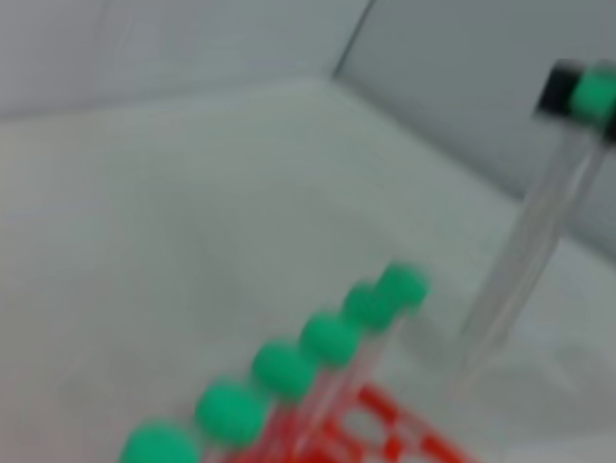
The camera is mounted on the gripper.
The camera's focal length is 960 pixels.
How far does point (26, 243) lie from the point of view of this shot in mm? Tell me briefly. Depth: 514 mm.
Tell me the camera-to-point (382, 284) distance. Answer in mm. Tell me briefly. 408 mm, roughly.
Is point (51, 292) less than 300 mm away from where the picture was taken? No
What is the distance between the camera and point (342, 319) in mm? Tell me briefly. The camera is 359 mm from point (342, 319).
